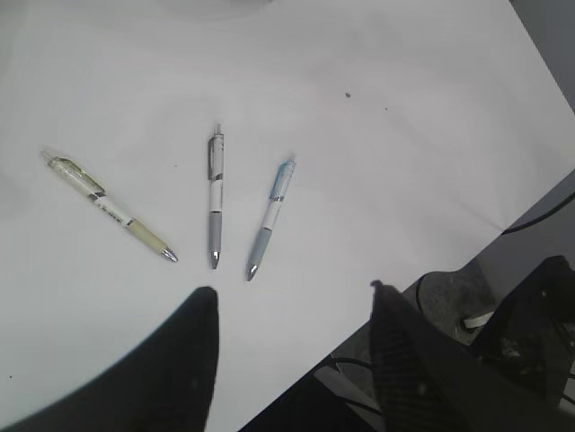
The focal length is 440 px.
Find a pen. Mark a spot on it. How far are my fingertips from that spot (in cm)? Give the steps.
Where the fingertips would meet: at (296, 318), depth ≈ 12.0 cm
Pen: at (65, 166), depth ≈ 38.8 cm
Forward = object depth - fingertip depth = 38.8 - 12.0 = 26.8 cm
Right of the fingertips ≈ -19.6 cm
Down from the fingertips ≈ -6.2 cm
Distance = √(forward² + right² + down²) = √(26.8² + (-19.6)² + (-6.2)²) = 33.8 cm
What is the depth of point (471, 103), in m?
0.640
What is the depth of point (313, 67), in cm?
53.6
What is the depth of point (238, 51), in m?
0.497
